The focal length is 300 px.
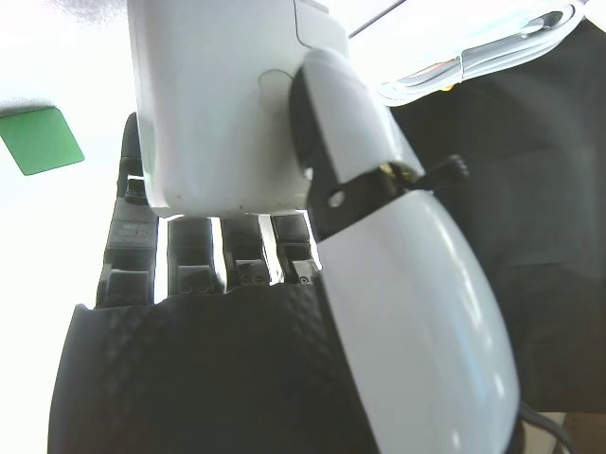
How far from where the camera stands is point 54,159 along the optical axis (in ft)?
0.52

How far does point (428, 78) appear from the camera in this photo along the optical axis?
0.28 metres

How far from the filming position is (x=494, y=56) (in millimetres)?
267

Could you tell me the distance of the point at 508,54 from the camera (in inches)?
10.70

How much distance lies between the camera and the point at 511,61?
276mm

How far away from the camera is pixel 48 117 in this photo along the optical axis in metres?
0.15
